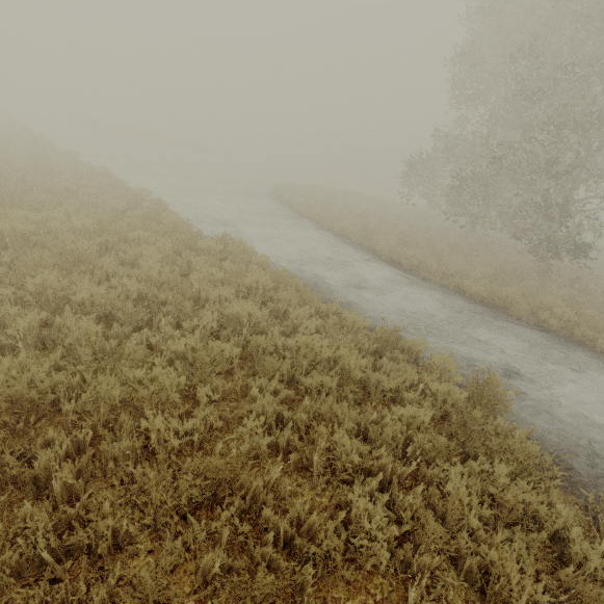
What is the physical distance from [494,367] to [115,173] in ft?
69.7

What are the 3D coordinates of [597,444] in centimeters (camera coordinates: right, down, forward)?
(488, 235, 553)

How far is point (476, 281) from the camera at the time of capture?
11911 millimetres

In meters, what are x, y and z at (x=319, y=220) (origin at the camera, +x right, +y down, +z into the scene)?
(0.97, -4.45, 18.23)

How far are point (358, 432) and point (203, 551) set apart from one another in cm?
232

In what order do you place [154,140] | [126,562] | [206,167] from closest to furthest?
[126,562] → [206,167] → [154,140]

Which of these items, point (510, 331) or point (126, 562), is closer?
point (126, 562)

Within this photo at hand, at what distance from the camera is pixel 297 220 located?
57.3ft

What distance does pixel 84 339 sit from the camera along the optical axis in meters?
4.31

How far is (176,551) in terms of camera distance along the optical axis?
105 inches

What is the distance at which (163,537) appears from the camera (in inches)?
109

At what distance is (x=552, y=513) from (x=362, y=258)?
1049 cm

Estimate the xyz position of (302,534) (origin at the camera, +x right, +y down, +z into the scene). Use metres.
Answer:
(0.00, 2.13, 3.03)

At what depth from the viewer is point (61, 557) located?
2.56 metres

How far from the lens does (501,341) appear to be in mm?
8654

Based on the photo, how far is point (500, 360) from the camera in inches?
301

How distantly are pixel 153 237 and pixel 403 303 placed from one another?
7.19 m

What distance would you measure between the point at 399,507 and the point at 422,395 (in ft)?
6.41

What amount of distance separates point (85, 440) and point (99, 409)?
40 centimetres

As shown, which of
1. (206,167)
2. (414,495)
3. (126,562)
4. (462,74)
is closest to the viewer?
(126,562)

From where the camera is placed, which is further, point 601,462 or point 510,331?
point 510,331

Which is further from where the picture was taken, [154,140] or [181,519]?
[154,140]

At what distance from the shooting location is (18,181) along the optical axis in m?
11.0
